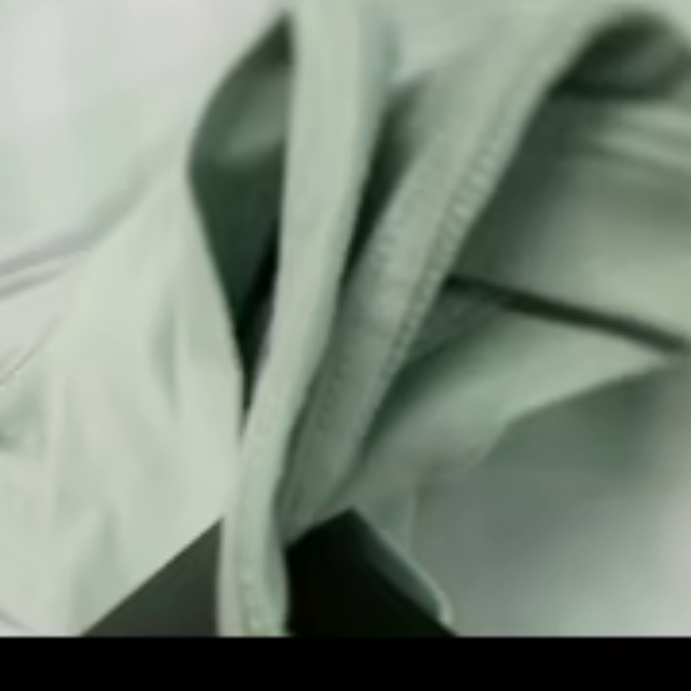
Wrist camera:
Camera distance of pixel column 171, row 44 in metres? Just the number.
0.267

Camera distance of pixel column 426, row 538 in metres? Just the number.
0.214

Camera distance of pixel column 608, row 553 in metres? Just the number.
0.193

Camera distance of pixel column 530, row 573 in metres? Just the number.
0.204

Camera distance of pixel column 125, row 25 in metres? Just the number.
0.280

Camera distance of pixel column 519, row 553 in metres? Just the number.
0.205

